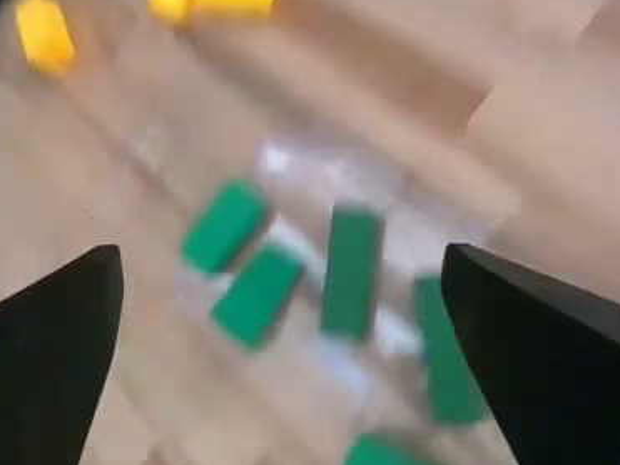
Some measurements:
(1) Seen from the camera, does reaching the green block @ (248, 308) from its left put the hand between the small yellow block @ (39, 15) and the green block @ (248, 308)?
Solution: Yes.
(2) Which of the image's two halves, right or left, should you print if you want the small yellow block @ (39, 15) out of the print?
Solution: Right.
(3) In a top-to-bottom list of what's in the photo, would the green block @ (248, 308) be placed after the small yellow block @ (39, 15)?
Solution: Yes.
